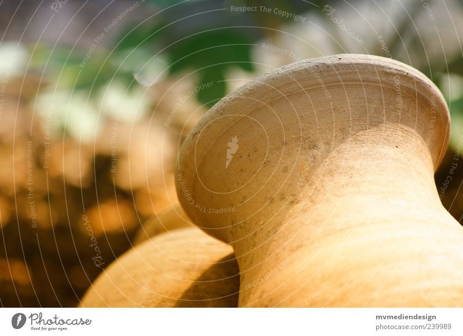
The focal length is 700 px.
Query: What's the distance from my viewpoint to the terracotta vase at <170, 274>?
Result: ~54.8 cm
